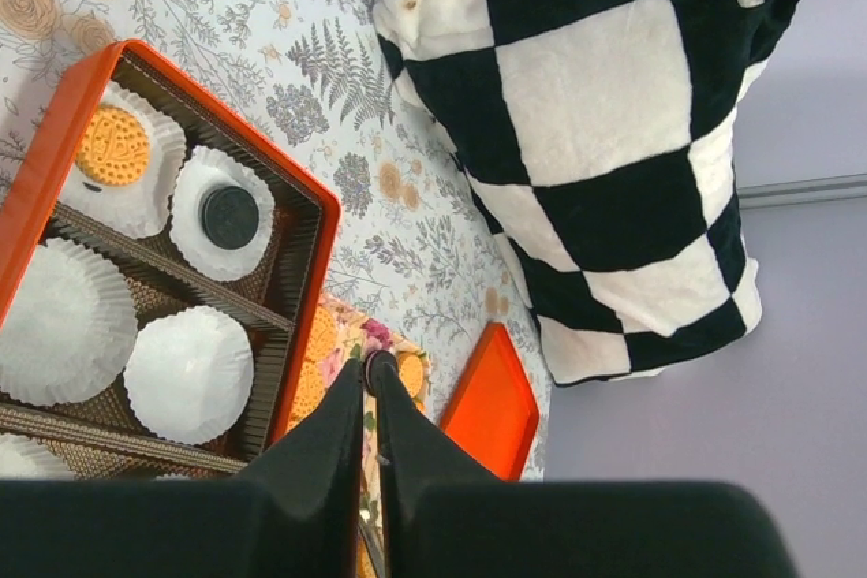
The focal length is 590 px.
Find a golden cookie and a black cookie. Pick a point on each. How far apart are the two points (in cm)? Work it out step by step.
Golden cookie: at (115, 145), depth ≈ 35.9 cm
Black cookie: at (228, 216), depth ≈ 43.0 cm
Difference across the image ≈ 6.2 cm
Depth difference = 43.0 - 35.9 = 7.1 cm
Total distance = sqrt(difference across the image^2 + depth difference^2) = sqrt(6.2^2 + 7.1^2) = 9.4 cm
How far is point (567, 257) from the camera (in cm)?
70.3
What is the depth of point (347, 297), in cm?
55.5
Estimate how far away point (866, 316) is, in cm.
80.6
